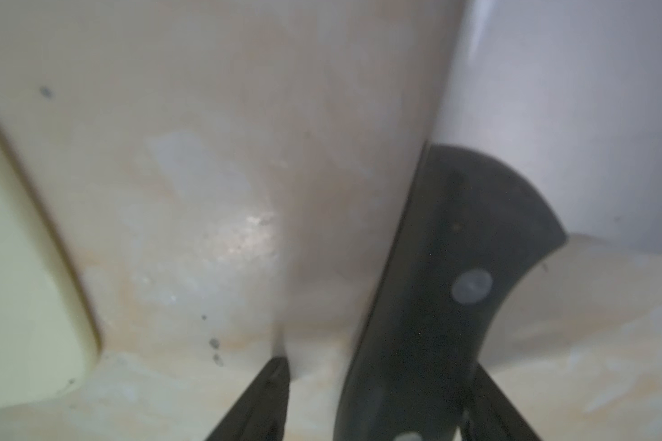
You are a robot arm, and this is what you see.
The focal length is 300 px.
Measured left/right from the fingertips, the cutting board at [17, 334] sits 4 in left.
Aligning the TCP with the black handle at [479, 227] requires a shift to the right.
